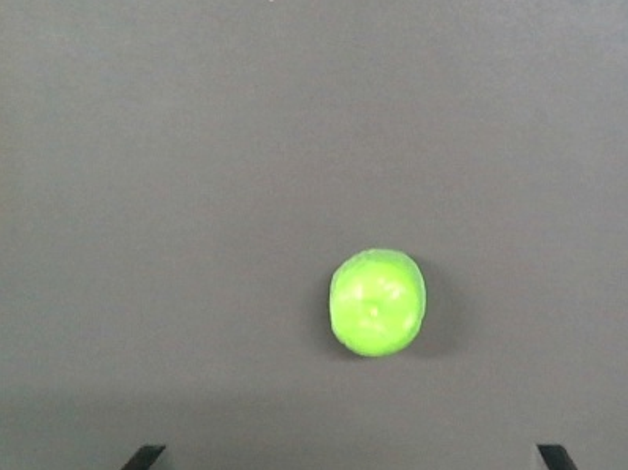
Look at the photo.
At what distance from the camera does the spot at (240, 325) appear, in m?

The spot at (240, 325) sits 0.491 meters from the camera.

Judging from the image, how far is the spot at (30, 284) from the spot at (338, 346), in m?

The spot at (30, 284) and the spot at (338, 346) are 0.252 meters apart.

Tell me the distance from the viewpoint to the spot at (30, 284). Answer in m.

The z-distance from the camera to the spot at (30, 284) is 0.513 meters.

Estimate the camera's range to the spot at (488, 158). Answer in m.

The spot at (488, 158) sits 0.449 meters from the camera.

